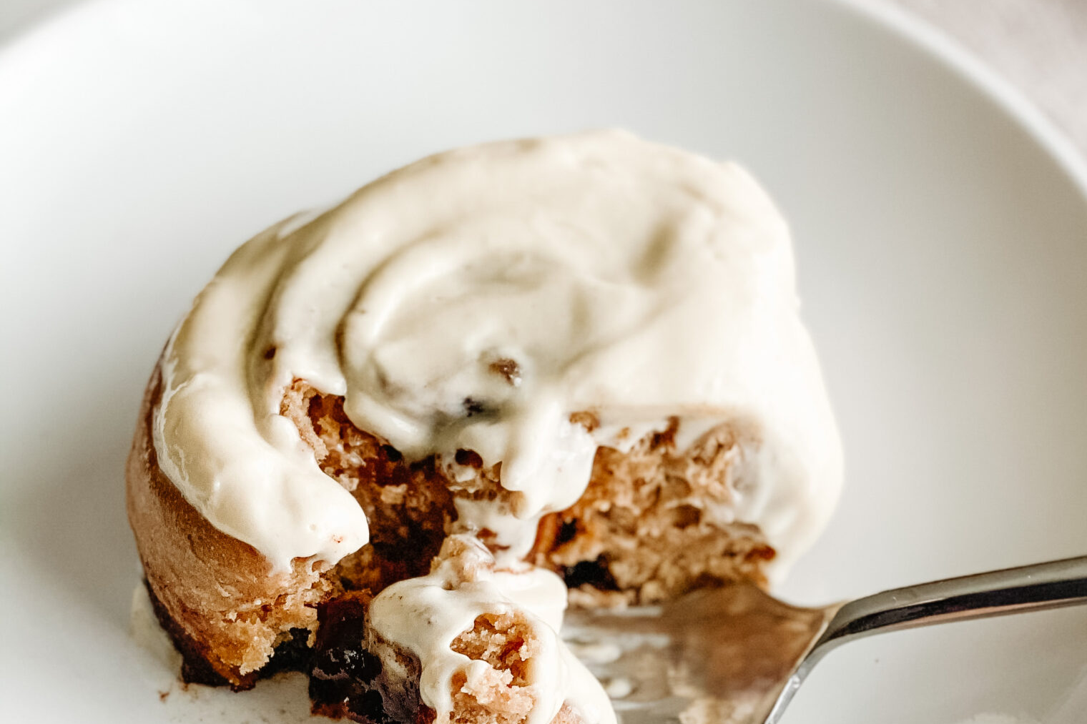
estimated depth of the bitten cinnamon bun near x=480, y=439 (centimetres): 37.6
